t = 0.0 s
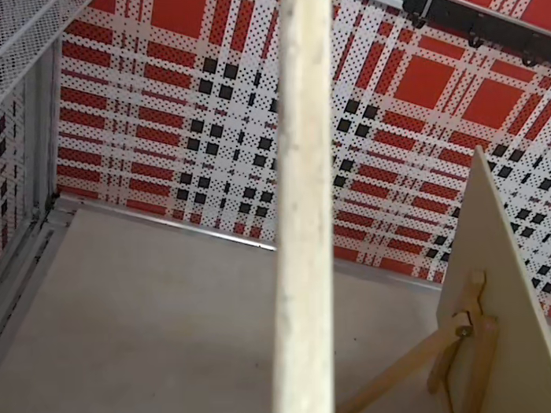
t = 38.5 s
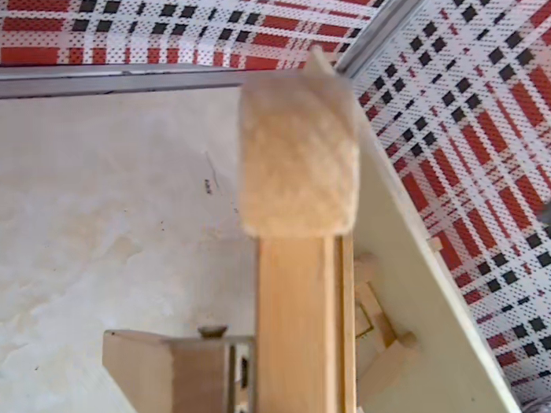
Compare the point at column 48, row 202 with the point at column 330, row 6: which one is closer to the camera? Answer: The point at column 48, row 202 is nearer the lens.
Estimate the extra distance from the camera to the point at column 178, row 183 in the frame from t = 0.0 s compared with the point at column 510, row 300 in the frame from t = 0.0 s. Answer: Looks like 37.9 cm.
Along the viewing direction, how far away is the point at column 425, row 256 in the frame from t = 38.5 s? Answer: Around 35.8 cm.
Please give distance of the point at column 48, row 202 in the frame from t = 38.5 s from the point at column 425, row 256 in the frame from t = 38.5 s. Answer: Looks like 41.2 cm.
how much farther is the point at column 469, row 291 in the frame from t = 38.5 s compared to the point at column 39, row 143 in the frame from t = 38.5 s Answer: Around 30.8 cm, I think.
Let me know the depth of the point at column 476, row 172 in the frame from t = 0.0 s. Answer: 66.4 cm from the camera.
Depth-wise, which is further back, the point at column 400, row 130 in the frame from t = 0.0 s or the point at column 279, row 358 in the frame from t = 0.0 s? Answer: The point at column 400, row 130 in the frame from t = 0.0 s sits farther back.
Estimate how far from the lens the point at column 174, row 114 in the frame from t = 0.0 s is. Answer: 81.6 cm.
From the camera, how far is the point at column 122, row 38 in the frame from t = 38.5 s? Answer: The point at column 122, row 38 in the frame from t = 38.5 s sits about 72.2 cm away.
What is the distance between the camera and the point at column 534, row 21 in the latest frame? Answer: Estimated at 75.9 cm.
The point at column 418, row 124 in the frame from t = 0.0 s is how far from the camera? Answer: Approximately 82.1 cm.
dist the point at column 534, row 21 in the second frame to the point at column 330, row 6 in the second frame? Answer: About 30.6 cm.
